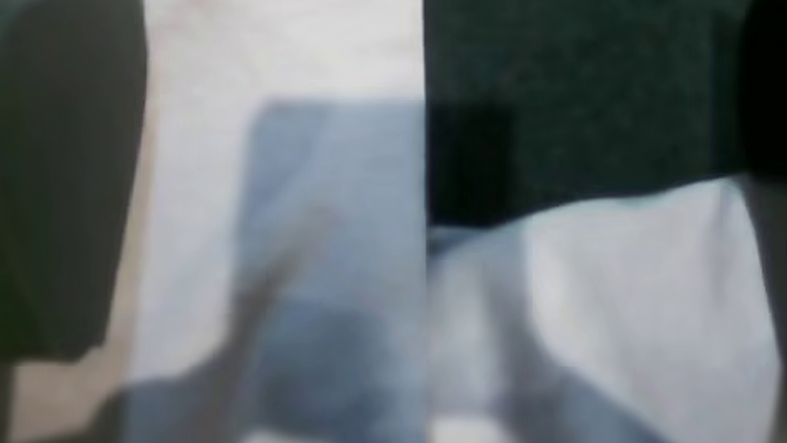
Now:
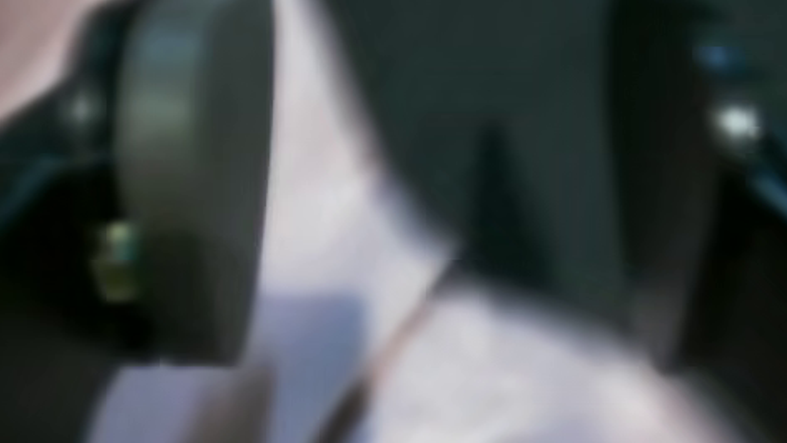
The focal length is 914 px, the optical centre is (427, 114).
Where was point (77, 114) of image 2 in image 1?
on the gripper
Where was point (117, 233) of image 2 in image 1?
on the gripper
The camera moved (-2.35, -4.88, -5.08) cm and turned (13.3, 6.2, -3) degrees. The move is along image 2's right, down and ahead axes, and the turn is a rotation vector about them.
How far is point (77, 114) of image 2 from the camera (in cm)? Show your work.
In image 1: it moves with the camera, so can't triangulate
Estimated depth ~ 8.2 cm
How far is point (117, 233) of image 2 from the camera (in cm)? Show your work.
In image 1: it moves with the camera, so can't triangulate
Estimated depth ~ 8.4 cm
